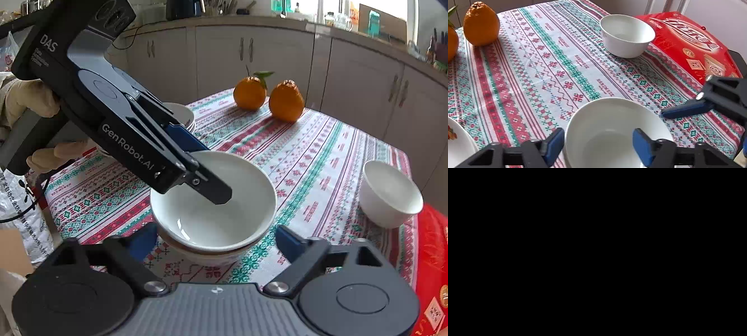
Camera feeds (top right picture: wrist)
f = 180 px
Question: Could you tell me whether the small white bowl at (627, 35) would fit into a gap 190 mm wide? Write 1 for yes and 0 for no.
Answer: 1

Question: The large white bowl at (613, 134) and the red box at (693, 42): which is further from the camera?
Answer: The red box

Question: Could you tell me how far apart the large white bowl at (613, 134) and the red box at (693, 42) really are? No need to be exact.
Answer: 0.45 m

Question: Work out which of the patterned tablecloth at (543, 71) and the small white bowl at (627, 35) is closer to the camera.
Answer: The patterned tablecloth

